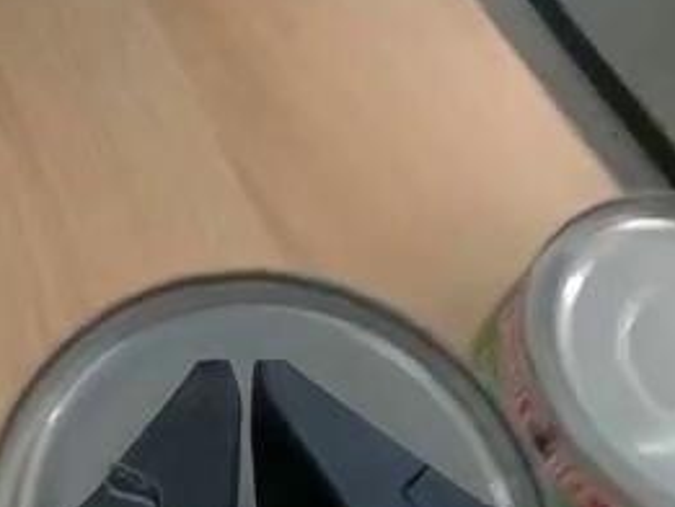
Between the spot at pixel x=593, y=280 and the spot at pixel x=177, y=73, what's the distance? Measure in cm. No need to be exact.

13

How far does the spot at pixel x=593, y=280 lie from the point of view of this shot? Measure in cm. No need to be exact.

20

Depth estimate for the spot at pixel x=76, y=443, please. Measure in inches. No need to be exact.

4

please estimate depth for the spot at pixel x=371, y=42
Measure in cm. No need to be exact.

28

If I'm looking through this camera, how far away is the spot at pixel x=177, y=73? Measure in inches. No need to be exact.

10

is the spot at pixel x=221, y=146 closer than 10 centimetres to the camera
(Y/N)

N

